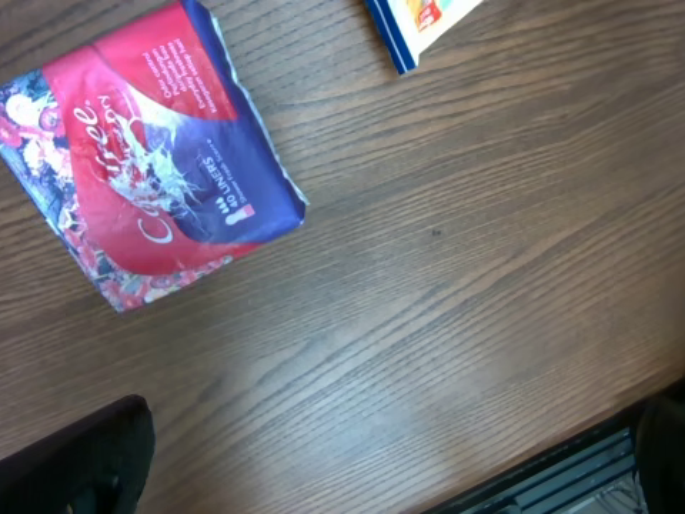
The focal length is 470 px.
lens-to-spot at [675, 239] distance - 38.6 cm.
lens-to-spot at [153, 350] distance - 33.4 cm.
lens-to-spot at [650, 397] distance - 42.8 cm.
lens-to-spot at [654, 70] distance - 34.2 cm.
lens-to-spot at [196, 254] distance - 26.5 cm.
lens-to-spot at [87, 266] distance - 26.1 cm.
